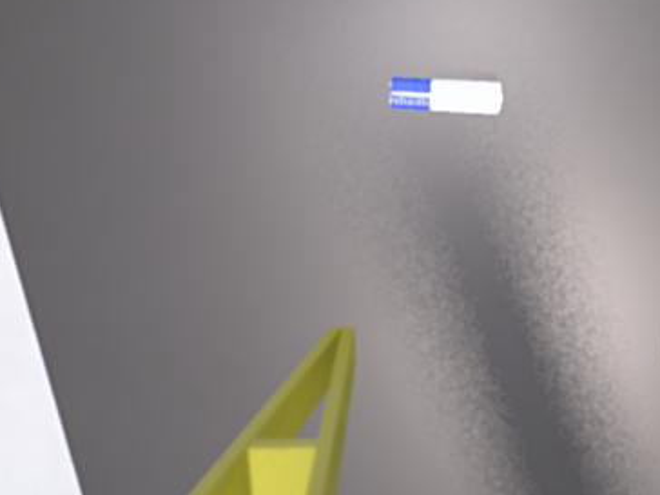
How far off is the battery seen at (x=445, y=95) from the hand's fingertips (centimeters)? 26.1 centimeters
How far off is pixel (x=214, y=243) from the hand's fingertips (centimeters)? 30.9 centimeters
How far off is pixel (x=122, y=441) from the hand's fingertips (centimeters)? 37.4 centimeters
